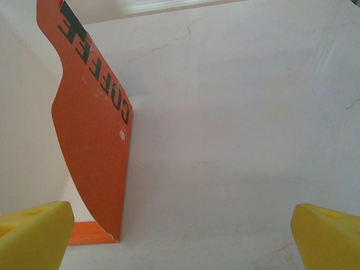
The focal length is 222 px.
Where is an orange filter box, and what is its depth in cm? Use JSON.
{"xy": [93, 140], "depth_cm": 13.9}
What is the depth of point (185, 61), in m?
0.28
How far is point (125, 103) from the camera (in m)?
0.21
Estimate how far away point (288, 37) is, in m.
0.29
